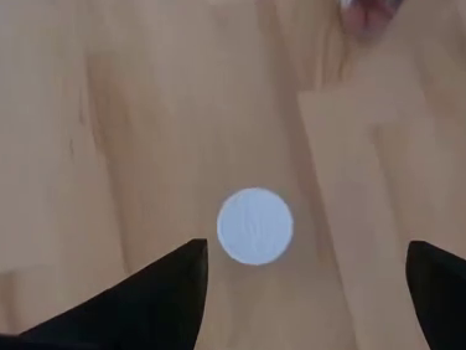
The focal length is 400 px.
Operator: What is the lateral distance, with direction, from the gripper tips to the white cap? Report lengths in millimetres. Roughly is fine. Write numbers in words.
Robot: twenty-two millimetres to the left
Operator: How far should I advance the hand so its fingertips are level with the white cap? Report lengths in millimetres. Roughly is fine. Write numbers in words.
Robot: eighty-five millimetres
